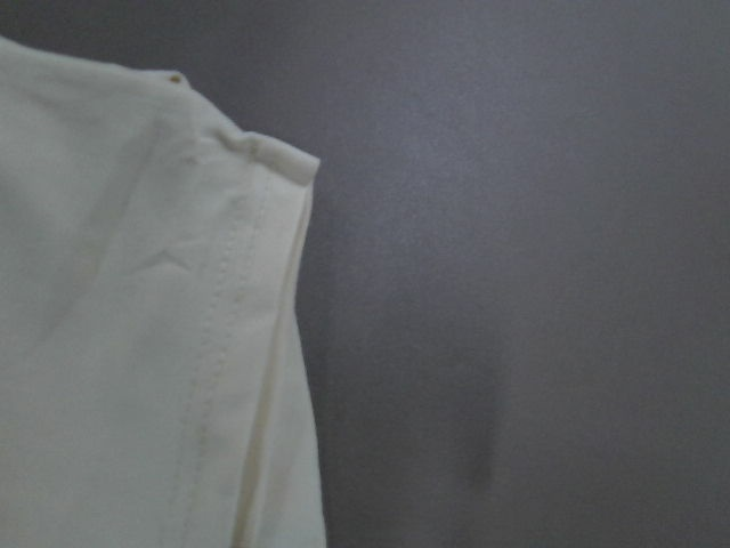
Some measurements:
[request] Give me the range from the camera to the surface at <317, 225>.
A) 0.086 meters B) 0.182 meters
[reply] B
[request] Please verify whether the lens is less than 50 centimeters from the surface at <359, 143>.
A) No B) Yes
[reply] B
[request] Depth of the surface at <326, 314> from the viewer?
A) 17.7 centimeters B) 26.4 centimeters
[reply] A
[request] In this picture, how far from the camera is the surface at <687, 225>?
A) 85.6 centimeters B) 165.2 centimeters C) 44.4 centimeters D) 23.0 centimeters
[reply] D
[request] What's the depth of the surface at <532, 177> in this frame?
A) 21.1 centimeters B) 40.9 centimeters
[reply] A
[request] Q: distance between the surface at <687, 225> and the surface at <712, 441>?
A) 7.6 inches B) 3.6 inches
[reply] B
